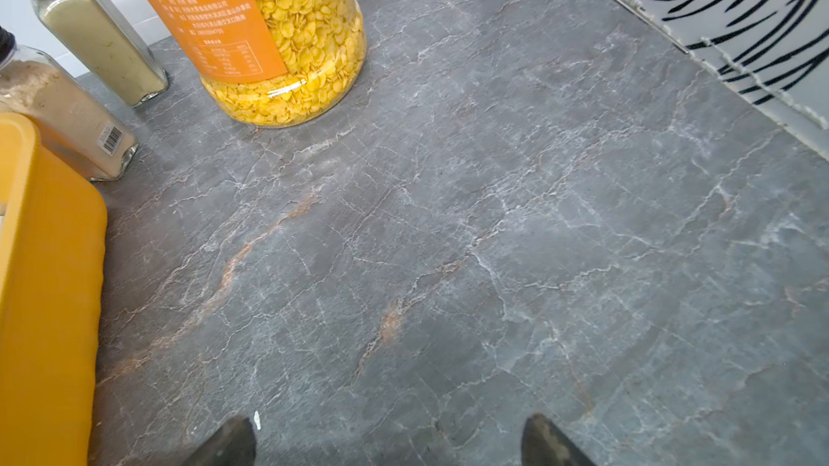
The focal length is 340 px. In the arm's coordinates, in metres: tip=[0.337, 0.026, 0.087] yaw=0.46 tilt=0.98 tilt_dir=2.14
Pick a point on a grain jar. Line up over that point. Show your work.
Grain jar: at (255, 4)
Going straight down, the gripper lands at: (415, 437)
Error right in the image ≈ -0.075 m
Error up in the image ≈ 0.197 m
Image right, in the arm's axes = (cos(yaw), sin(yaw)) = (cos(0.46), sin(0.46)) = (0.896, 0.444)
Image up, in the arm's axes = (-sin(yaw), cos(yaw)) = (-0.444, 0.896)
Move = error right × image right + error up × image up = -0.075 × (0.896, 0.444) + 0.197 × (-0.444, 0.896) = (-0.155, 0.143) m
New position = tip + move = (0.337, 0.026) + (-0.155, 0.143) = (0.182, 0.169) m
Length of the move = √((-0.155)² + 0.143²) = 0.211 m
Lined up already (within 0.02 m)? 0.211 ≥ 0.02, so no
